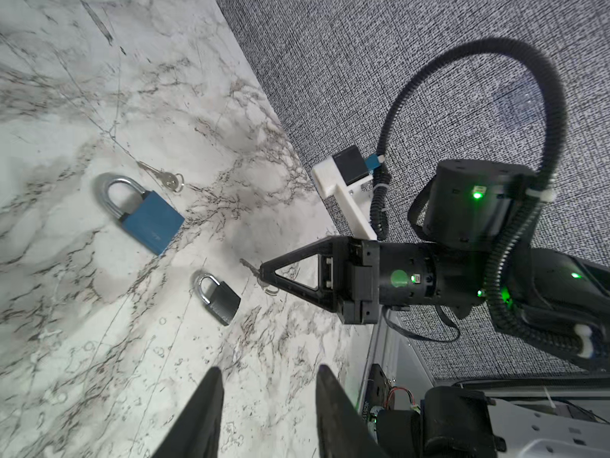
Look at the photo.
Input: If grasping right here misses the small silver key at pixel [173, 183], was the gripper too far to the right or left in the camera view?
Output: right
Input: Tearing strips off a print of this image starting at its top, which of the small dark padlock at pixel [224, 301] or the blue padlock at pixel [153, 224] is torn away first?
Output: the blue padlock
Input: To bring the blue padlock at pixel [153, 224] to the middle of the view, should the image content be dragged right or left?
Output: right
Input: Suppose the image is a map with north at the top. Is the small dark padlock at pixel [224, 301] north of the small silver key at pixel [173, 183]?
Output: no
